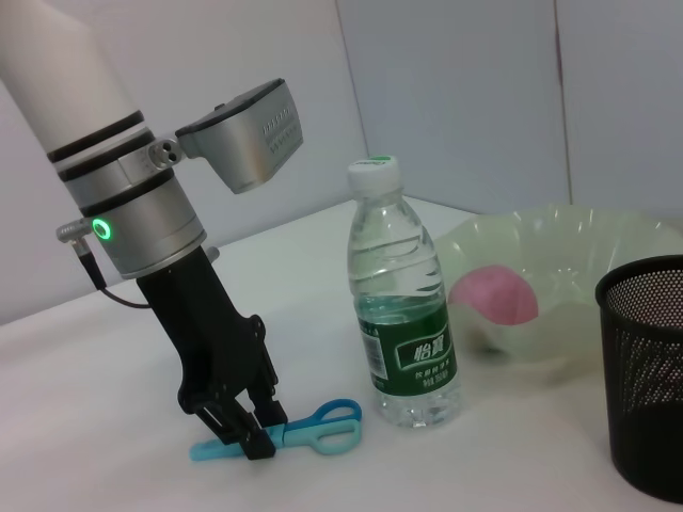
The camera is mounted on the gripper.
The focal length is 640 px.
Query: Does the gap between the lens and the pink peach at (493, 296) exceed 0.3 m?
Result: yep
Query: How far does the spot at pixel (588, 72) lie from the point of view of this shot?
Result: approx. 0.570 m
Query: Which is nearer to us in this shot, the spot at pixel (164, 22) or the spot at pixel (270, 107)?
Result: the spot at pixel (270, 107)
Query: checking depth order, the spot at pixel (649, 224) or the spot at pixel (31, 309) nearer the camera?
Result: the spot at pixel (649, 224)
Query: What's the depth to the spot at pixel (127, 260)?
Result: approx. 0.361 m
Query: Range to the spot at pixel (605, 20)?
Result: approx. 0.537 m
